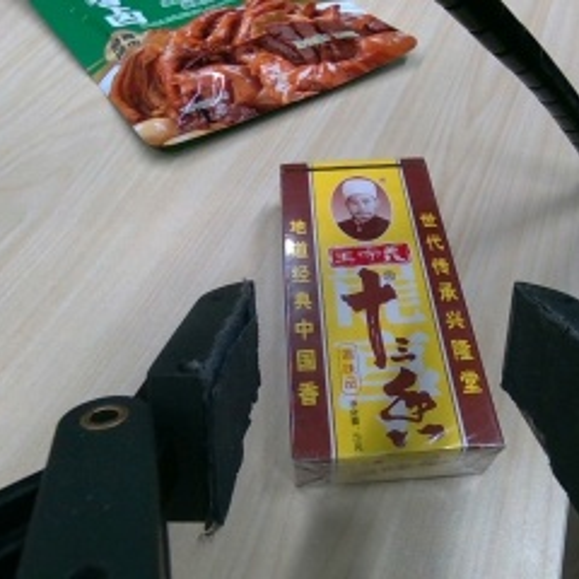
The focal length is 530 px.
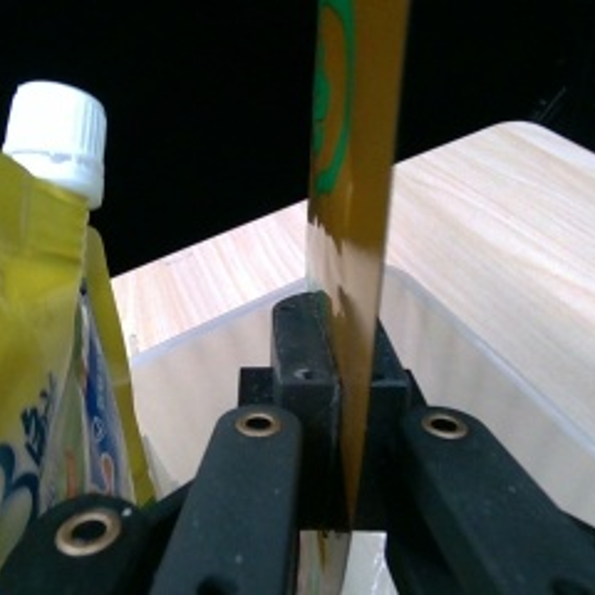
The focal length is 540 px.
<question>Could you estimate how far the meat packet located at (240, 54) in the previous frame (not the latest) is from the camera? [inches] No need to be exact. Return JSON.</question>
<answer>{"result_in": 11}</answer>
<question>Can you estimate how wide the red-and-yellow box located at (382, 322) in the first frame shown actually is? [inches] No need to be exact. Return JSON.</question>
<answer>{"result_in": 2}</answer>
